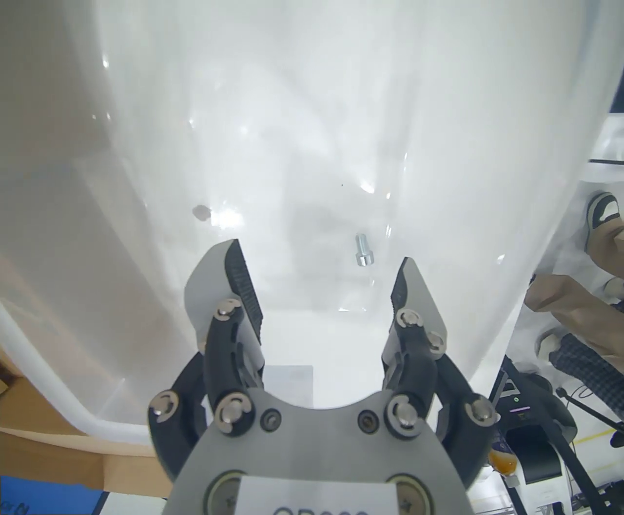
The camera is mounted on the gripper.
Work out how far the tray at (302, 121) is from the camera's viewpoint. (in cm) Reply in plain English.
Answer:
The depth is 13.2 centimetres.
Tell me the distance from the viewpoint to the spot at (83, 471). (in cm) Reply in plain English.
Answer:
About 32.6 centimetres from the camera.
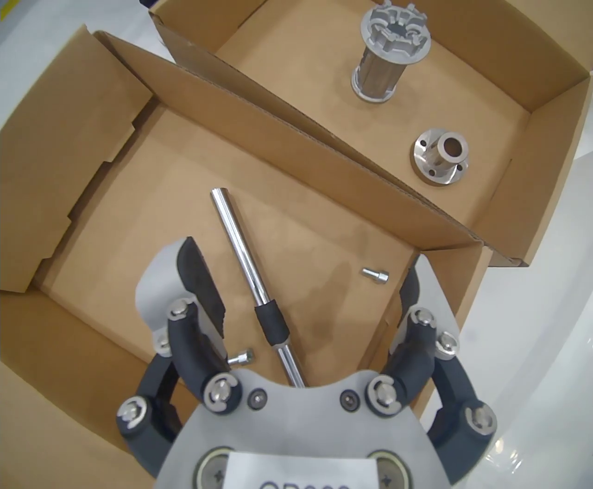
Work out how far the chrome rod at (241, 245) is from the camera's viewpoint. (in cm) Reply in plain English.
Answer:
The depth is 18.3 centimetres.
Tell me the distance from the viewpoint to the spot at (168, 84). (in cm) Reply in plain English.
Answer:
About 17.0 centimetres from the camera.
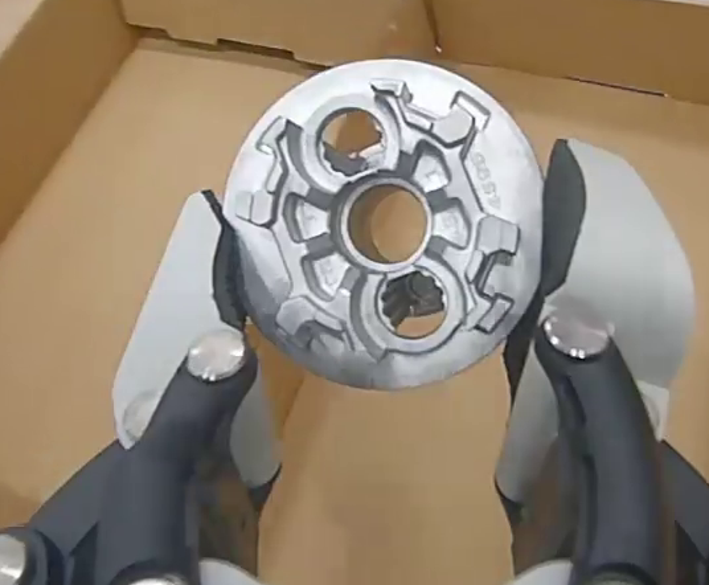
Work out how far the metal disc at (498, 189) is from the camera's viewpoint. (in cm) Reply in plain English.
Answer:
The depth is 10.6 centimetres.
Tell me the distance from the viewpoint to the spot at (107, 174). (in cm) Reply in plain English.
Answer:
About 39.0 centimetres from the camera.
